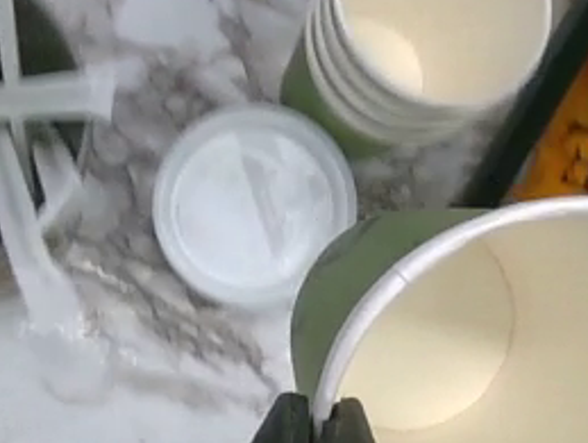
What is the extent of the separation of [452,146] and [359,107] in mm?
157

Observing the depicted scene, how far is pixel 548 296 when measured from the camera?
0.670 feet

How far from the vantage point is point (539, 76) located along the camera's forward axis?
0.439 meters

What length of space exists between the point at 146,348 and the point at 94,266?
0.048m

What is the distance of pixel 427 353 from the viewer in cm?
22.0

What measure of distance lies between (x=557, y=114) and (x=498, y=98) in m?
0.150

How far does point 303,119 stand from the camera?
420 mm

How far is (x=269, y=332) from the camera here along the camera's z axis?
0.463 meters

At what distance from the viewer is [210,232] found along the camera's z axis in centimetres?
41.4

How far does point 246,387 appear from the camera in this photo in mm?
454

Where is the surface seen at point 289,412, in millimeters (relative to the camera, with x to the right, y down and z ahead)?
(-1, 29, 132)

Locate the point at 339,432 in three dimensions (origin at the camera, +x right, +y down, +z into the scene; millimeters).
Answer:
(6, 29, 120)

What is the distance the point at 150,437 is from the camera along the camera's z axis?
43.9 cm

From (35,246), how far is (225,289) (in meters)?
0.151

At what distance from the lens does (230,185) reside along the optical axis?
0.419 metres

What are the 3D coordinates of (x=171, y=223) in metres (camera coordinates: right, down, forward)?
(-0.055, 0.002, 0.408)

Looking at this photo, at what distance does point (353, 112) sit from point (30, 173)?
0.131m
